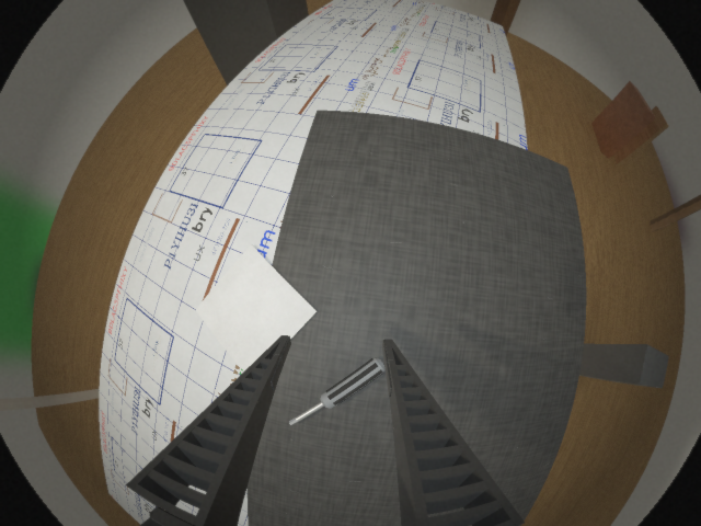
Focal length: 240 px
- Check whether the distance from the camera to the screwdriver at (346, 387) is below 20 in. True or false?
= True
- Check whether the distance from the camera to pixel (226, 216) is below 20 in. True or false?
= True
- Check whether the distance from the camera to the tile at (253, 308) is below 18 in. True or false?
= True
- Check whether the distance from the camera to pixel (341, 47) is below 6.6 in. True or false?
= False
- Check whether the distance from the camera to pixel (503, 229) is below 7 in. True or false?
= False
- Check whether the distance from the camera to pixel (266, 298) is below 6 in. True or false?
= False
